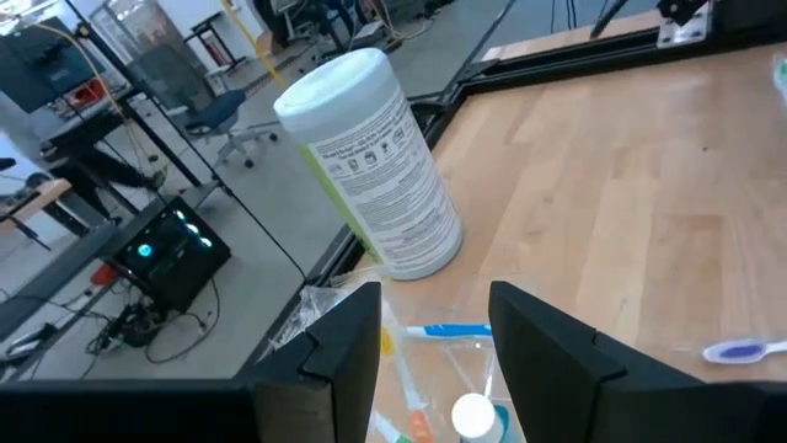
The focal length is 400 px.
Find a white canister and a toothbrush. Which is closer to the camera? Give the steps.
White canister: pixel (342, 110), depth: about 30.4 cm
Toothbrush: pixel (744, 351), depth: about 24.6 cm
Depths: 24.6 < 30.4
Closer: toothbrush
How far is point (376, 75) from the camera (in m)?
0.314
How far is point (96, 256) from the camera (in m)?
2.081
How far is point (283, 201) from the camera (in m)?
2.702
